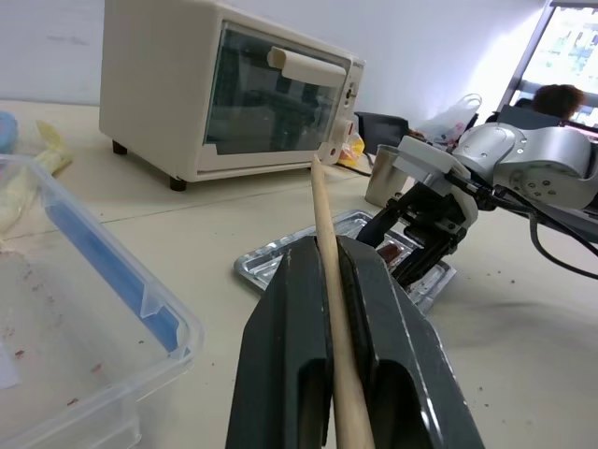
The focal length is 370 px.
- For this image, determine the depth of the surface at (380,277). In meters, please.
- 0.075 m
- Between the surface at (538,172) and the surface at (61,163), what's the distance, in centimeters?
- 48.6 cm
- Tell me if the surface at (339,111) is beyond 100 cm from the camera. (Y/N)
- N
